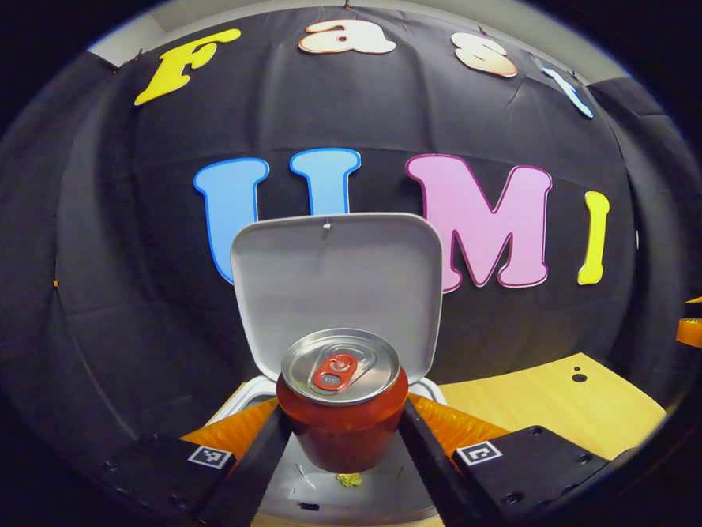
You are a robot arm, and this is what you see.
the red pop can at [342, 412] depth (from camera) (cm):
8.7
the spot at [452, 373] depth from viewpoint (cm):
56.2
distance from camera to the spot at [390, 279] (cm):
21.9
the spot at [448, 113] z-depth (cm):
39.8
